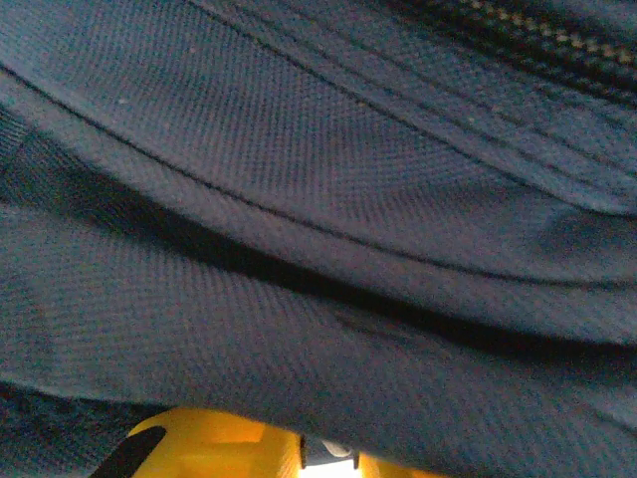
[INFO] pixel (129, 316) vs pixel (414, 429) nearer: pixel (414, 429)
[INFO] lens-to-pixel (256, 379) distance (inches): 2.8
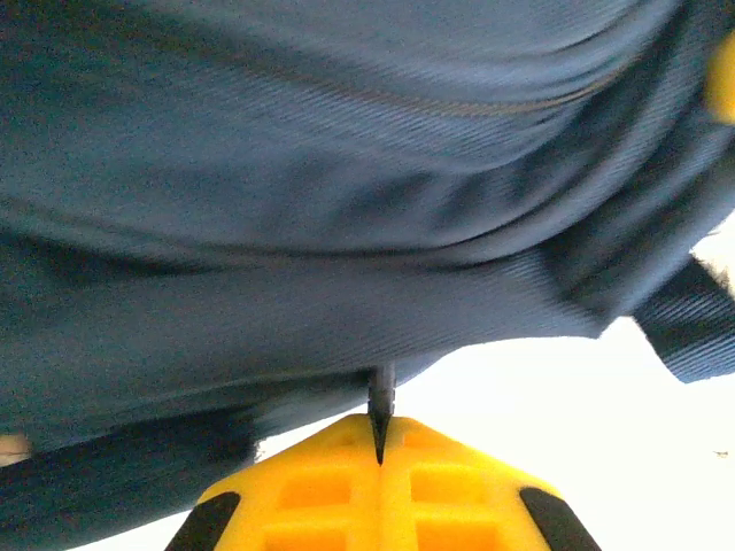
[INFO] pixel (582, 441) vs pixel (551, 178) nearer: pixel (551, 178)
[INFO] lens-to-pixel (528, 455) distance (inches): 5.8
